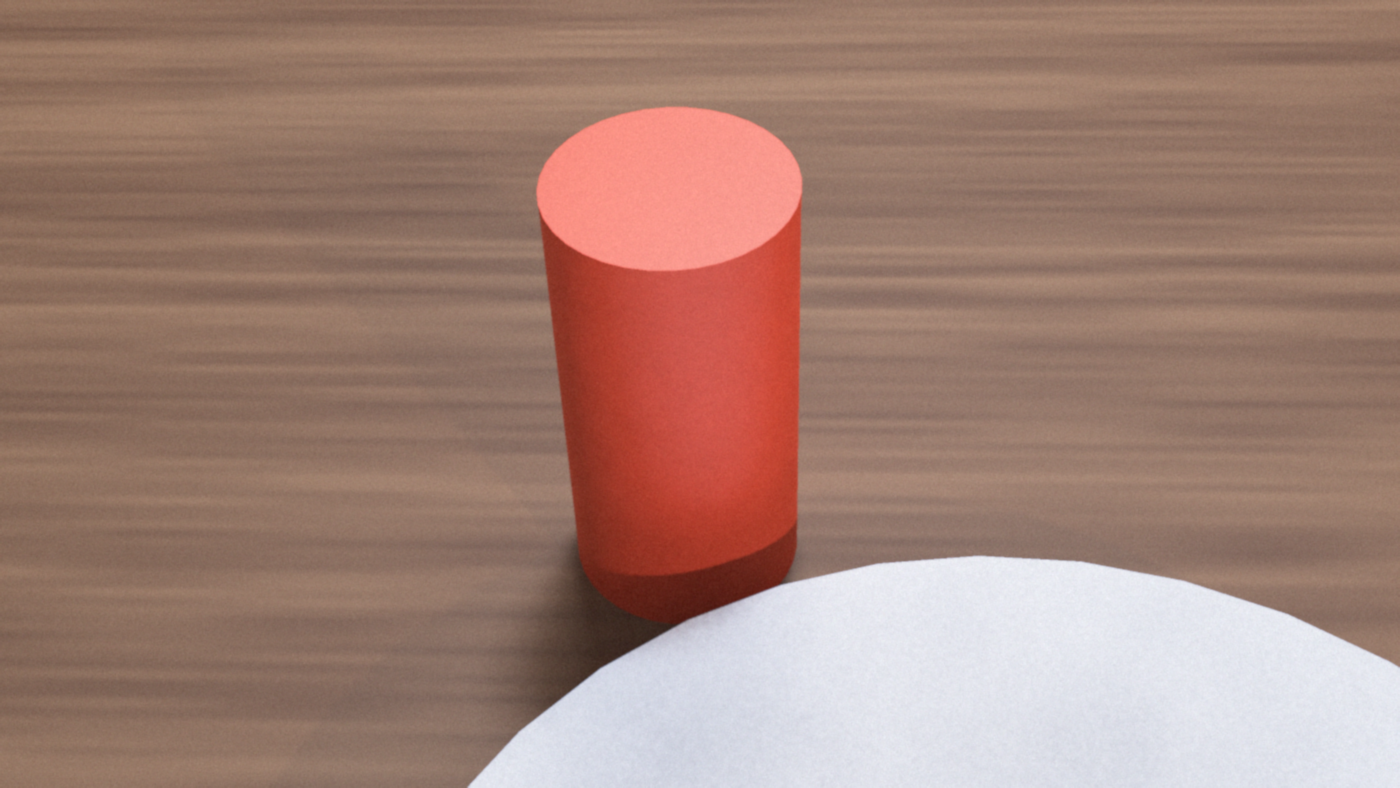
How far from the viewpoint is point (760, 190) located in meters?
0.216

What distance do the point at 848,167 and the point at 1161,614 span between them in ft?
0.404

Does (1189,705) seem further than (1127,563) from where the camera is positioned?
No

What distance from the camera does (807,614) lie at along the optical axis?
230mm

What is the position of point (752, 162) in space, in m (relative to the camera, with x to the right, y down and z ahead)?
(0.006, -0.028, 0.220)

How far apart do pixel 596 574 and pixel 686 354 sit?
5.1 cm

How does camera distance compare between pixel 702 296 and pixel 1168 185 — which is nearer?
pixel 702 296

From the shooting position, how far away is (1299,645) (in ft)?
0.733

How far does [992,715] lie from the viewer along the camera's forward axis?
8.87 inches

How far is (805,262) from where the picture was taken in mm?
306

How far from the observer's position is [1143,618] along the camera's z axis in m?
0.229

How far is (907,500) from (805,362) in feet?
0.110

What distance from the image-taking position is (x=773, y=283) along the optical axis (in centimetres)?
21.5

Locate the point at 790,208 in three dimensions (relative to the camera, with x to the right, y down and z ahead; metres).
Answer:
(0.011, -0.022, 0.213)

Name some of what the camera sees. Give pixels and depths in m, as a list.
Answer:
- cylinder (677, 354): 0.215 m

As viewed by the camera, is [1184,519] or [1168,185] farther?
[1168,185]

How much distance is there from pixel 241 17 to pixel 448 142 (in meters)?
0.065

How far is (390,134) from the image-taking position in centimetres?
33.7
